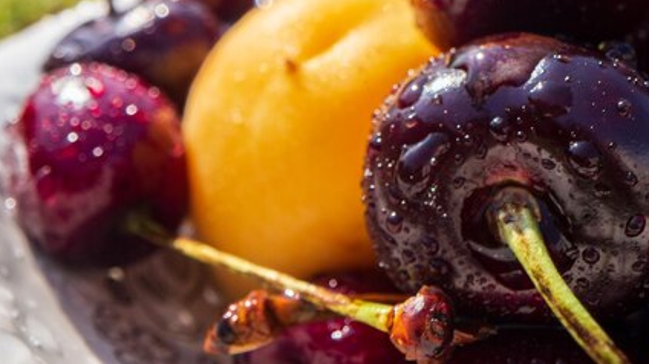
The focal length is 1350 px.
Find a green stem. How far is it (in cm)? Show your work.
Location: (267, 276)
Edges: (126, 221), (392, 321)
Size in the image = √((392 − 126)² + (321 − 221)²) = 284 px
Actual size ≈ 2.4 cm
Distance from the camera = focal length × actual size ÷ size in the image = 1350 × 2.4 ÷ 284 = 11.4 cm
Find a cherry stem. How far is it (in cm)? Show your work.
Location: (394, 320)
Edges: (124, 225), (479, 338)
Size in the image = √((479 − 124)² + (338 − 225)²) = 373 px
Actual size ≈ 2.7 cm
Distance from the camera = focal length × actual size ÷ size in the image = 1350 × 2.7 ÷ 373 = 9.8 cm
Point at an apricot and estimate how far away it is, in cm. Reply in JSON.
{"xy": [297, 124], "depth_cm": 12.8}
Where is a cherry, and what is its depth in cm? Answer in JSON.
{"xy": [534, 164], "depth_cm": 9.9}
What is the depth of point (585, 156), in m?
0.098
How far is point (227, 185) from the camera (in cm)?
13.3
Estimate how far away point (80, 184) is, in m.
0.132
